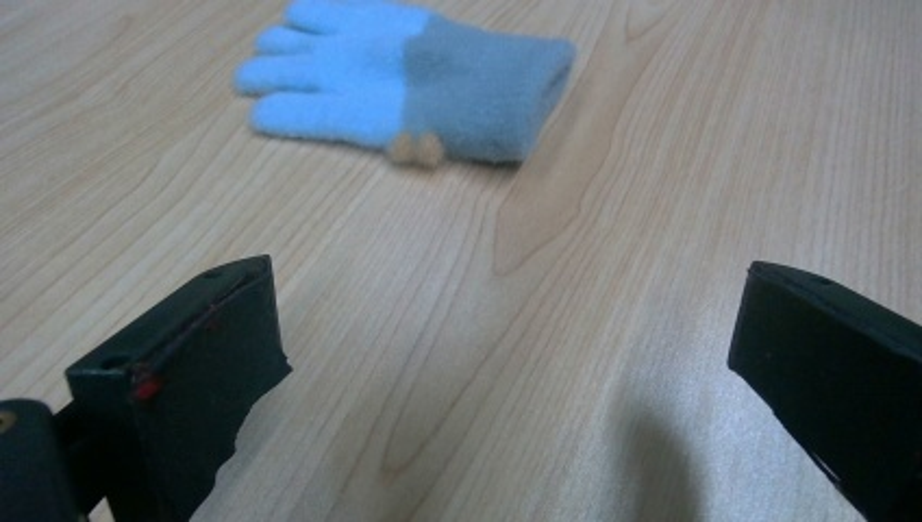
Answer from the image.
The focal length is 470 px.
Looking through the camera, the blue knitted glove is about 174 millimeters away.
